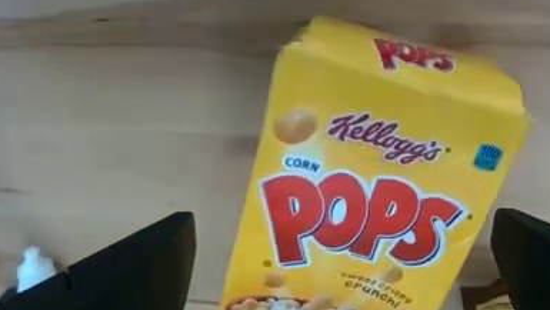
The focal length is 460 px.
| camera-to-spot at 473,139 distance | 12.7 cm |
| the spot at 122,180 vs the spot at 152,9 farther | the spot at 122,180 |
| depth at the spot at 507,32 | 14.9 cm |
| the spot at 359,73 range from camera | 12.6 cm |
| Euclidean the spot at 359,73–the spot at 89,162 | 13.1 cm |
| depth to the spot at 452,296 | 19.6 cm |
